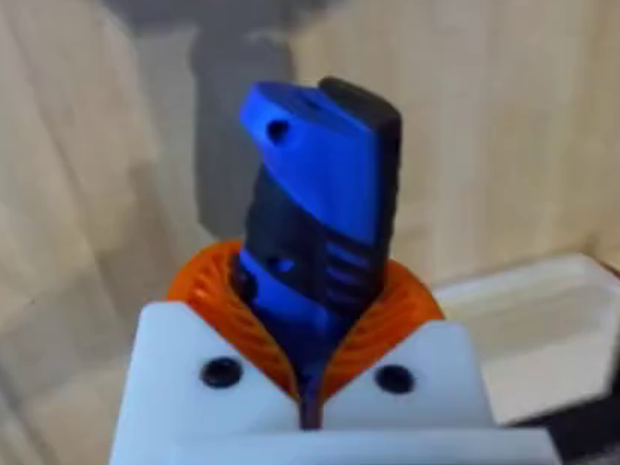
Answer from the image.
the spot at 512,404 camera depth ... 442 millimetres
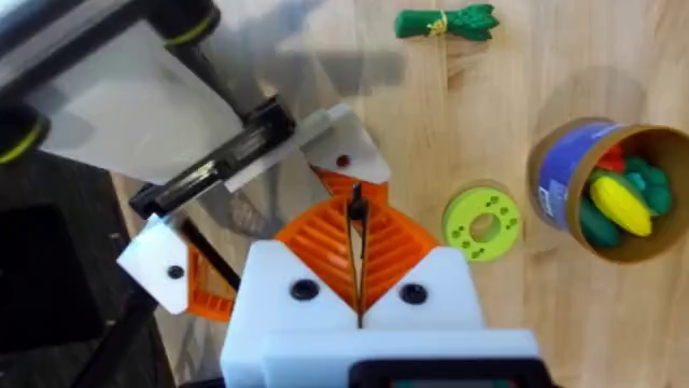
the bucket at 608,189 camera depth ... 374 millimetres
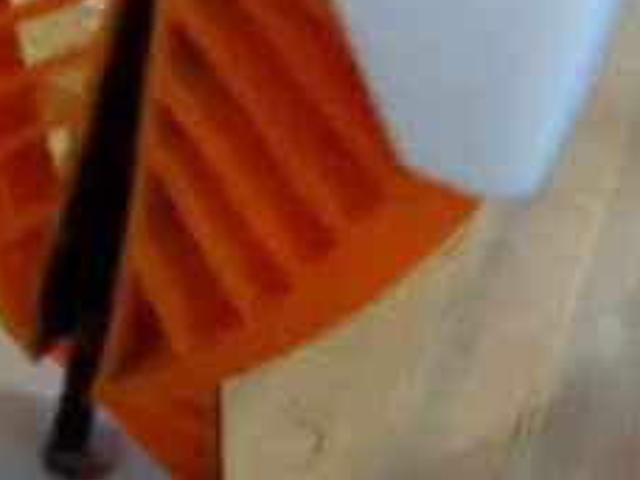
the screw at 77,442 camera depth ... 134 millimetres
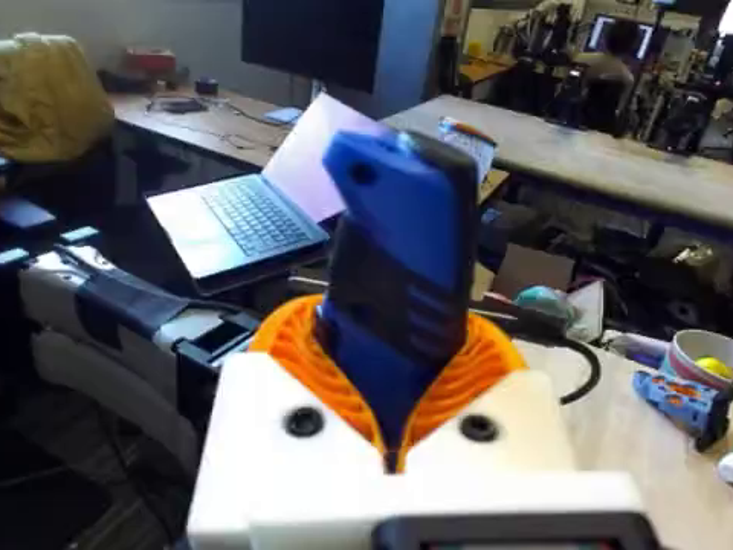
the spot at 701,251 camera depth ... 2303 millimetres
